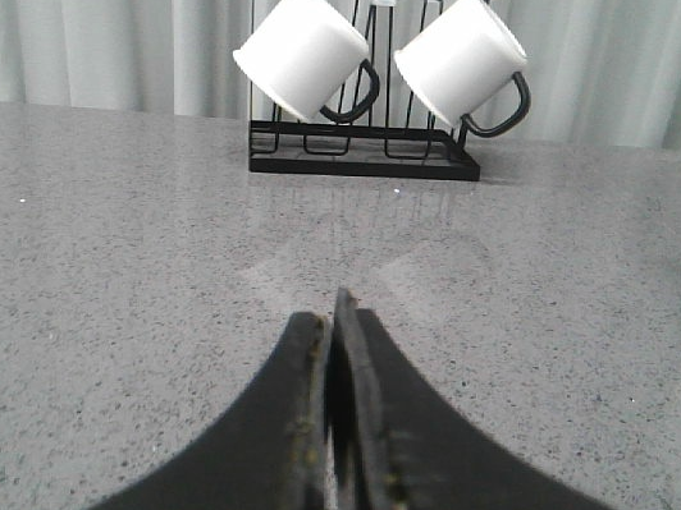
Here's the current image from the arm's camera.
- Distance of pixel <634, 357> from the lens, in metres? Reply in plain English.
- Pixel <634, 357> lies at roughly 0.372 metres from the camera.
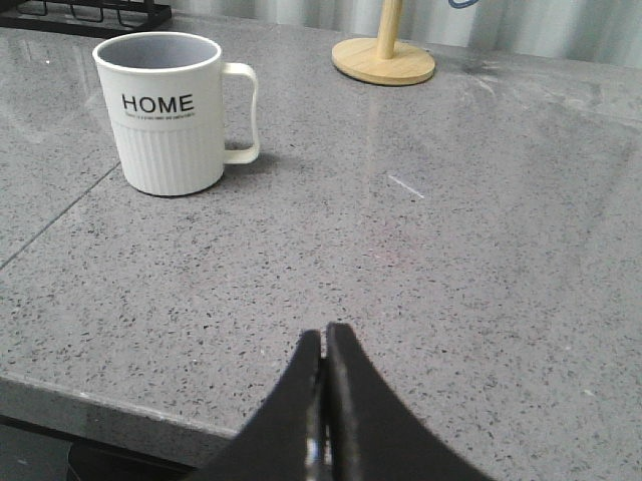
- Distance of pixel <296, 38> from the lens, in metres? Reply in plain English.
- Pixel <296, 38> lies at roughly 0.683 metres from the camera.
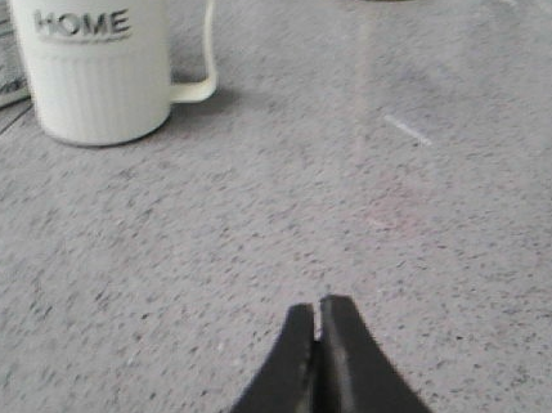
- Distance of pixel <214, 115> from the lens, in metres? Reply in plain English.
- Pixel <214, 115> lies at roughly 0.394 metres from the camera.
